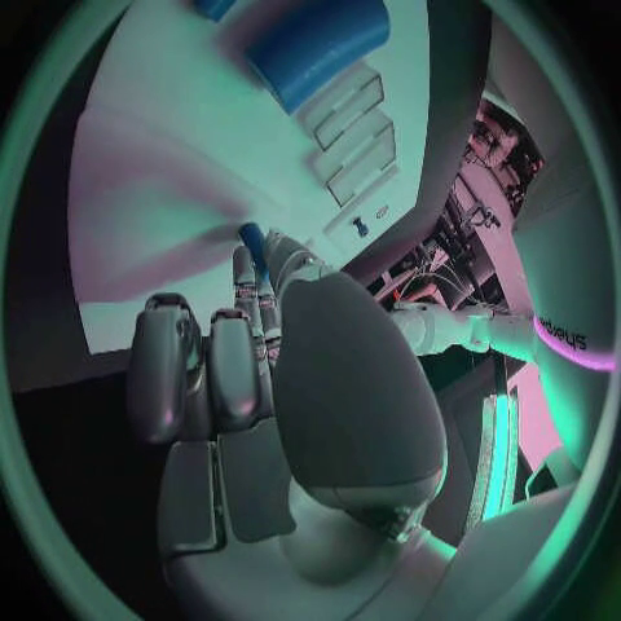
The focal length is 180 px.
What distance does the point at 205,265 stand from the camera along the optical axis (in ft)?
0.471

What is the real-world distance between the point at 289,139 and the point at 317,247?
141 millimetres

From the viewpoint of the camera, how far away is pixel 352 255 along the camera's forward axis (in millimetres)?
330

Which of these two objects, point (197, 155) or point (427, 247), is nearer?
point (197, 155)

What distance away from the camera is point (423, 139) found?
0.461 feet

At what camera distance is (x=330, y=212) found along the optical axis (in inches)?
7.25

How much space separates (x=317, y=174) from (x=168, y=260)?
136mm

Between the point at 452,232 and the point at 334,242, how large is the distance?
23.88 inches

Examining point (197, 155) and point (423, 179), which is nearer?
point (197, 155)

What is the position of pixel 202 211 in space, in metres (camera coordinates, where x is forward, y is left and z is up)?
(0.102, 0.072, 0.055)

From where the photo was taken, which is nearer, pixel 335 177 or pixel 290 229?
pixel 335 177

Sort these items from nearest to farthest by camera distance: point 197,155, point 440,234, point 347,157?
point 197,155 < point 347,157 < point 440,234

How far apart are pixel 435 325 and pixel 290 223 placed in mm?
409

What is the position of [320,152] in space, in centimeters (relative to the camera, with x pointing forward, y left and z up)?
(11.5, -1.1, 9.8)

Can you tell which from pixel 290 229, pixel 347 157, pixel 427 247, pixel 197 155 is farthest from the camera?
pixel 427 247

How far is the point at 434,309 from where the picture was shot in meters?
0.382

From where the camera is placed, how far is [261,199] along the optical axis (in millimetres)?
125

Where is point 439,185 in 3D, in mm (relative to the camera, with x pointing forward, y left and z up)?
(266, -276, 206)

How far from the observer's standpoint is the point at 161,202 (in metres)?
0.077

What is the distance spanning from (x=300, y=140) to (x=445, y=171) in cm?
31.8

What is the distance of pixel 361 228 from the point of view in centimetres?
20.7

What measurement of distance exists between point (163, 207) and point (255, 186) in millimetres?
64

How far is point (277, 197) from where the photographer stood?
0.132 m
